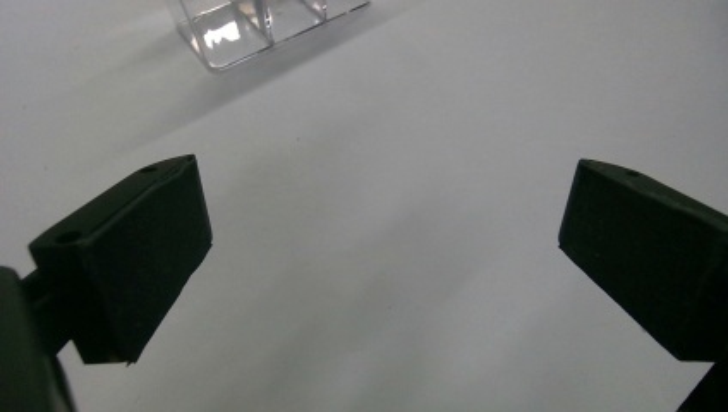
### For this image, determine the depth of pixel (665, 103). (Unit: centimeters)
I'd estimate 23.1 centimeters.

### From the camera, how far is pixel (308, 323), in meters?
About 0.161 meters.

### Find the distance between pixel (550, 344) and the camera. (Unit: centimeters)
Roughly 16.1 centimeters.

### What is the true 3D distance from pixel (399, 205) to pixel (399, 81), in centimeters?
8.8 centimeters

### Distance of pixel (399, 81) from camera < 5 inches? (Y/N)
N

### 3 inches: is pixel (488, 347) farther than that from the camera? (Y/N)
Y

